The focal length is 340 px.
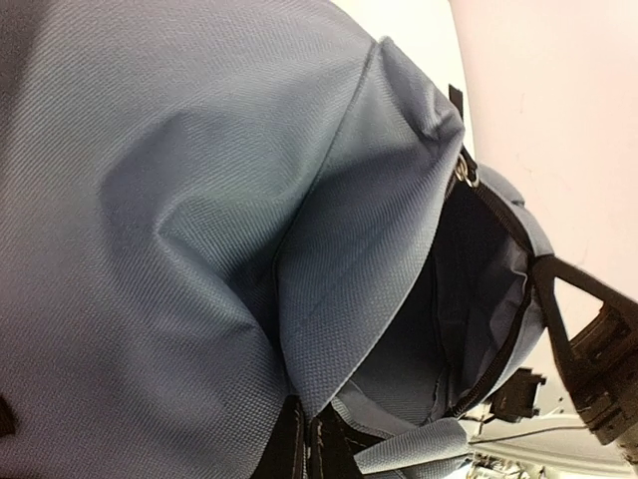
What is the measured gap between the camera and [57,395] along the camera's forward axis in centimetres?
9.1

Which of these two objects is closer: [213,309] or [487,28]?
[213,309]

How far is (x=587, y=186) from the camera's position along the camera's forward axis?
0.482 metres

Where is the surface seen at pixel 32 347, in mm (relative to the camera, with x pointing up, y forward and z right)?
(-41, 89, -101)

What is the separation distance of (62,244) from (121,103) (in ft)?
0.176

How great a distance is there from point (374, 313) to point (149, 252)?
7.9 centimetres

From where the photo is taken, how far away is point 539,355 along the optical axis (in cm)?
56.2

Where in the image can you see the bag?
(469,289)

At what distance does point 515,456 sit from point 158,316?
802 mm

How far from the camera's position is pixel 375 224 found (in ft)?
0.418

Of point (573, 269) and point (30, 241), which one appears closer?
point (30, 241)

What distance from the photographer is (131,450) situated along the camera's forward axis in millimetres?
96

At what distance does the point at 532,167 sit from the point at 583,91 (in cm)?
19.3

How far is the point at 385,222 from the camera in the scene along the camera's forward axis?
125 millimetres

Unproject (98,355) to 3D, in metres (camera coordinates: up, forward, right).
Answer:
(-0.044, 0.101, -0.077)

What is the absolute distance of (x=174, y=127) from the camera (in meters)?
0.110

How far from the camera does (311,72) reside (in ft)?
0.419
